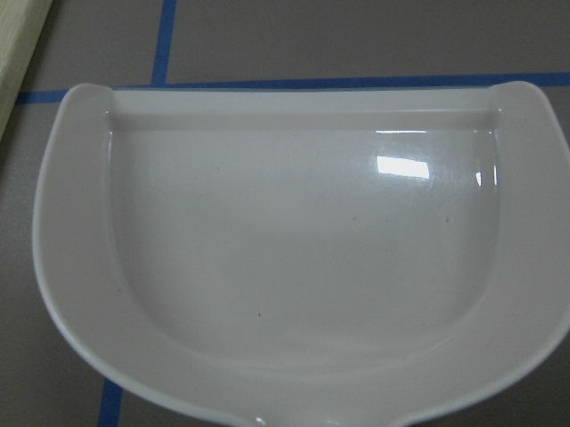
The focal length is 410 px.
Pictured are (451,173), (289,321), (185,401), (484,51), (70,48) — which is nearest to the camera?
(185,401)

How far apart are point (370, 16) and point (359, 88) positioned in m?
0.062

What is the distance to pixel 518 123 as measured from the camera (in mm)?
235

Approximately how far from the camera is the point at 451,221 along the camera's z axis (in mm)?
223

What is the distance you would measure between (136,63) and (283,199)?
148 millimetres

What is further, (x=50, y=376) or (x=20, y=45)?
(x=20, y=45)

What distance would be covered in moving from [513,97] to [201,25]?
0.208m

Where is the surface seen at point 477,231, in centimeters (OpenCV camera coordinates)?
(10.3, 0.8, 22.1)

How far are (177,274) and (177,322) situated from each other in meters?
0.025

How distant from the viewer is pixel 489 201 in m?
0.226

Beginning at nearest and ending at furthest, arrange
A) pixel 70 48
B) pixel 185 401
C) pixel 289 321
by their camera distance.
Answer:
pixel 185 401 < pixel 289 321 < pixel 70 48

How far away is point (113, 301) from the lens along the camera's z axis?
0.207 meters

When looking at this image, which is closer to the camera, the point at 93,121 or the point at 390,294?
the point at 390,294

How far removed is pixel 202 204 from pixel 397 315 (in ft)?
0.396

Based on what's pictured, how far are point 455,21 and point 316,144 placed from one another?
13.2 cm

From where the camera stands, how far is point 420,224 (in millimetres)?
223

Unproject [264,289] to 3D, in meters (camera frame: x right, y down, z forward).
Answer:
(-0.011, 0.038, 0.216)

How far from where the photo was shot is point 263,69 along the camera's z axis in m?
0.272

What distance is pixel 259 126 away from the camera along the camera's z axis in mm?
247

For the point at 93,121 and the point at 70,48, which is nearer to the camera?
the point at 93,121

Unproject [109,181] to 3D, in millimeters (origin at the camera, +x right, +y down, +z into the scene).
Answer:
(-103, -21, 243)

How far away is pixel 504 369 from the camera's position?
16.6cm

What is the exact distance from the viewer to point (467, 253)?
0.218 metres
